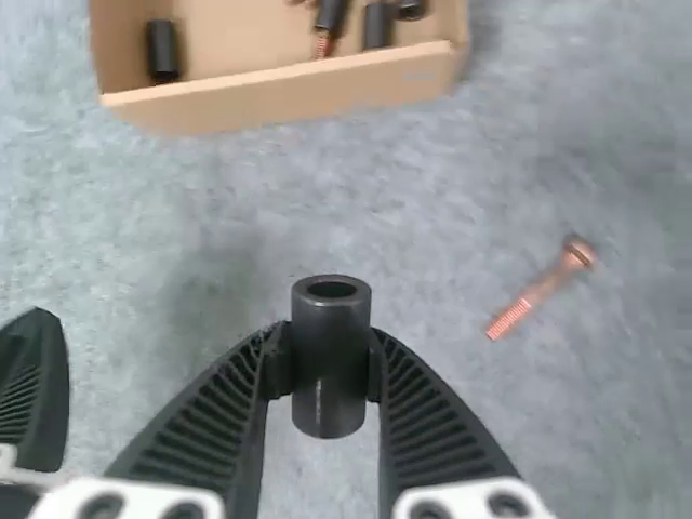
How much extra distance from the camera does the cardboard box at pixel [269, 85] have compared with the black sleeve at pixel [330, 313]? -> 136 mm
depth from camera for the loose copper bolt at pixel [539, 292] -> 276 mm
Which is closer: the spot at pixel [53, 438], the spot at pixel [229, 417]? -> the spot at pixel [229, 417]
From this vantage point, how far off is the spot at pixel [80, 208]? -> 330 mm
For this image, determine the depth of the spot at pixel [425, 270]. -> 294 mm
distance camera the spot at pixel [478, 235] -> 290 mm
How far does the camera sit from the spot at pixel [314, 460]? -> 301 mm
